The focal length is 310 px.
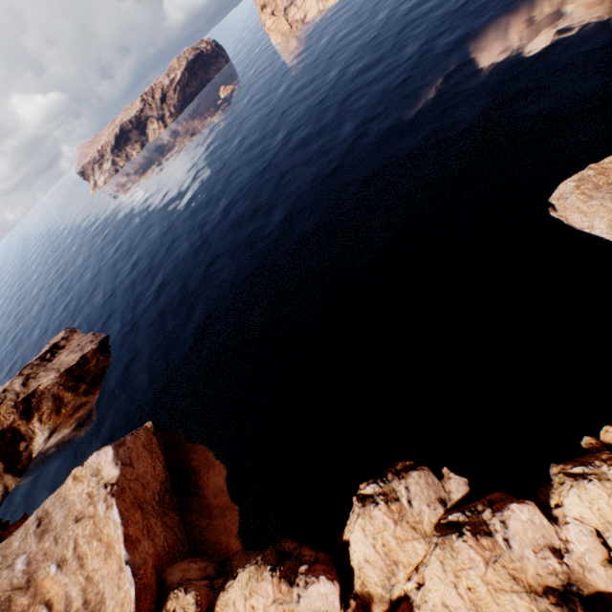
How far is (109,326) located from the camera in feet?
198

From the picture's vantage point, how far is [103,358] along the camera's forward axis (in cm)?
5431

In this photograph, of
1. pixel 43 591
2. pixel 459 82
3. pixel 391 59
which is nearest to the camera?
pixel 43 591

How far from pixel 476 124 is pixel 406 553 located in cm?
4206

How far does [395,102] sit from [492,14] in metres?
19.1

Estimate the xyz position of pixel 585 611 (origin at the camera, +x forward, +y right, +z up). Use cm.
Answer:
(1249, 1142, -1247)

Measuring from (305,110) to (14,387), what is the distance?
74850 millimetres

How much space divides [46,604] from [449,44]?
81.6m

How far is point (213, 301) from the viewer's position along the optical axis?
4519 centimetres

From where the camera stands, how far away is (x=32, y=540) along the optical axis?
26.1 m

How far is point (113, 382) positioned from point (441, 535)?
4912cm

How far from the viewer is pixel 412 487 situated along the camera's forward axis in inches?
759

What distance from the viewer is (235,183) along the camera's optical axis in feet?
214

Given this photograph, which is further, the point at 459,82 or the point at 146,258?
the point at 146,258

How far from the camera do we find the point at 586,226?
907 inches

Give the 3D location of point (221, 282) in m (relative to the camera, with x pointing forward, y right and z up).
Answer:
(46.91, -12.97, 3.59)

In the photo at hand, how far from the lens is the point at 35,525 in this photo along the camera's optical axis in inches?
1046

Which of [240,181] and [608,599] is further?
[240,181]

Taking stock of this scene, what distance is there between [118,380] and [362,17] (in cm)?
10168

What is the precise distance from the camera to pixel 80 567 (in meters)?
24.0

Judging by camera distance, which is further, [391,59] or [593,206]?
[391,59]

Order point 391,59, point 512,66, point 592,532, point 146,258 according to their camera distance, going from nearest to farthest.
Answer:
point 592,532 → point 512,66 → point 391,59 → point 146,258

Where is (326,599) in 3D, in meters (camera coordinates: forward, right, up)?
(17.75, 1.19, -17.00)
